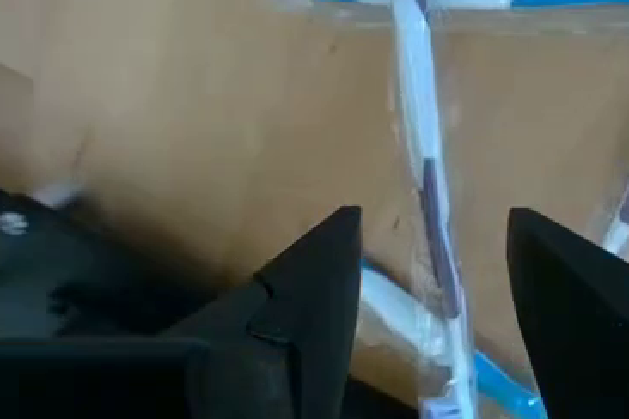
1. How far ahead of your fingertips is the white-and-purple toothbrush @ [418, 163], counting only the way the gripper faces? Use a full sentence.
The remaining forward travel before the fingers are even with the white-and-purple toothbrush @ [418, 163] is 2.4 inches.
